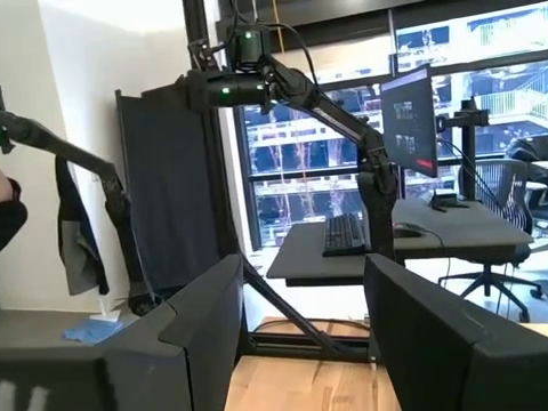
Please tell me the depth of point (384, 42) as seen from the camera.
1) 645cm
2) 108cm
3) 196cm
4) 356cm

4

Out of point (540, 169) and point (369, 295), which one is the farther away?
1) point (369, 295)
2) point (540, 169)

2

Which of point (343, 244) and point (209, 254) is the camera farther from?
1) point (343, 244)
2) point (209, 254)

2

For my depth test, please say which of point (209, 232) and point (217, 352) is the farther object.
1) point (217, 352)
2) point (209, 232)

2

